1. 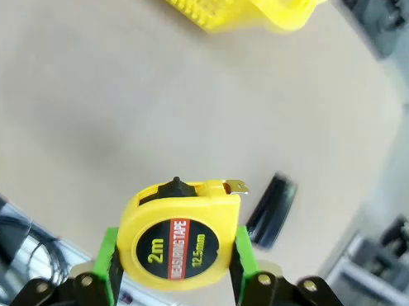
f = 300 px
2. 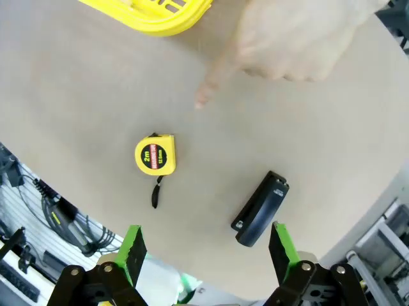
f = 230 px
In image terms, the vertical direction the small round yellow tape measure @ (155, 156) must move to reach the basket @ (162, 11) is up.
